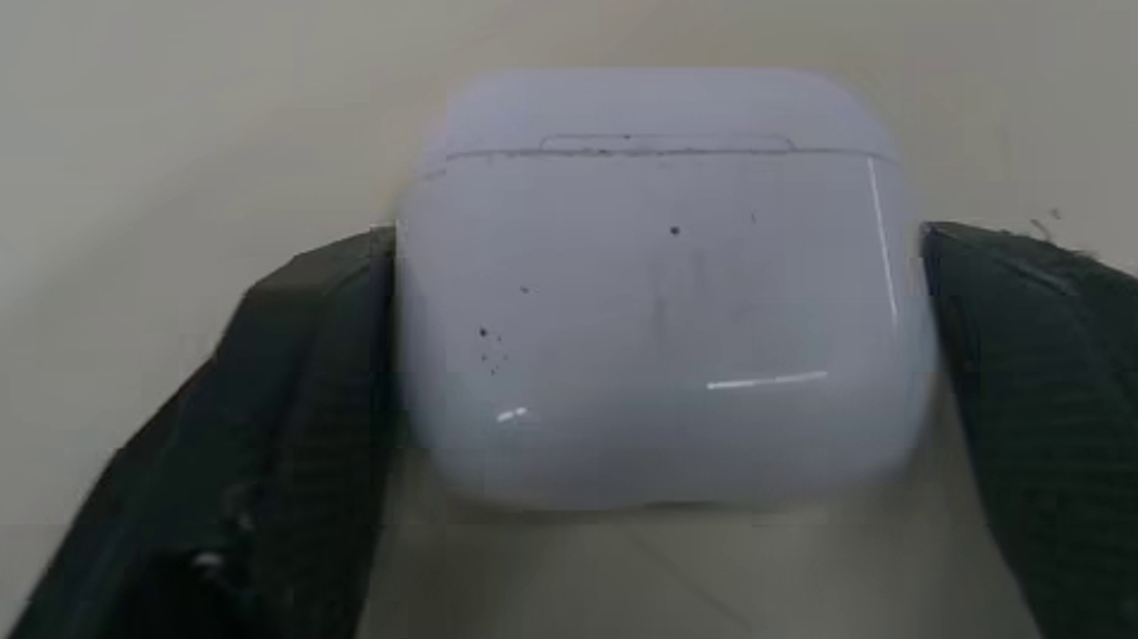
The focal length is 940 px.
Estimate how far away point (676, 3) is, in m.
0.113
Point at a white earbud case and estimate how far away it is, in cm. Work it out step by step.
Position in the image: (664, 289)
Opposite edges: (400, 293), (925, 281)
Span in pixels = √((925 − 400)² + (293 − 281)²) = 525 px
True span ≈ 4.9 cm
Depth = focal length × true span / span in pixels = 940 × 4.9 / 525 = 8.8 cm
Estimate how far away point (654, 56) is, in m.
0.109
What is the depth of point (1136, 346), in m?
0.068
